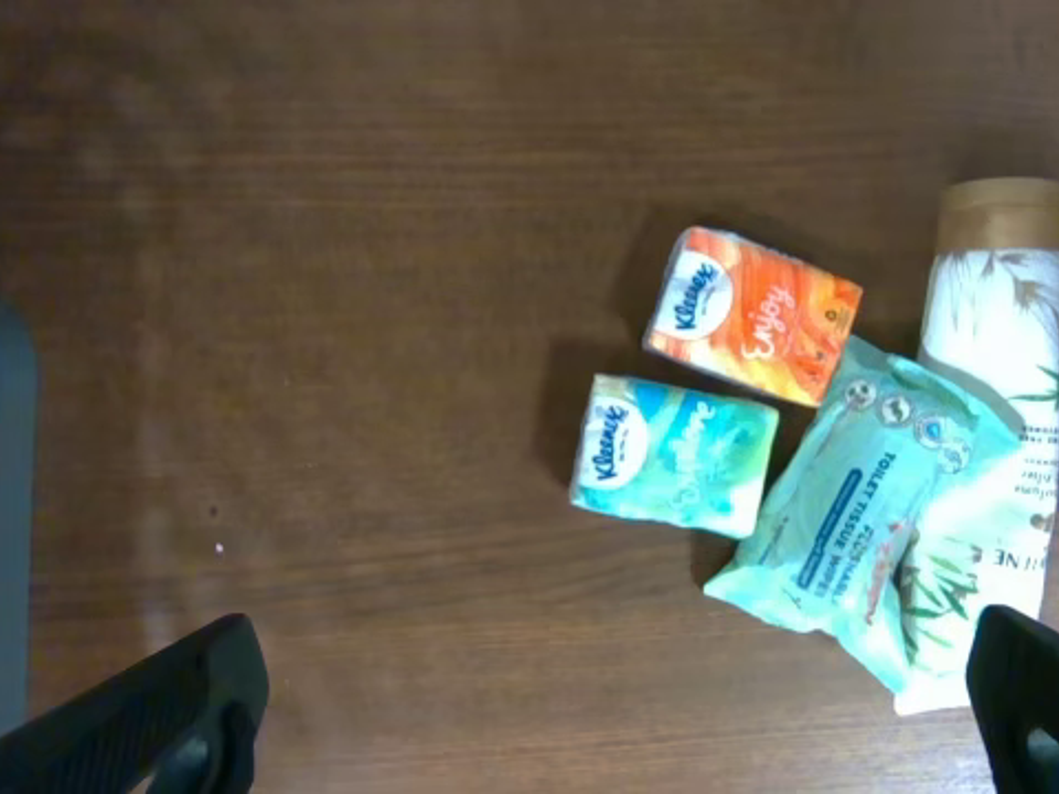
**Question:** Any idea how wide the packet at [755, 316] is?
[A] 3 cm [B] 7 cm
**Answer:** B

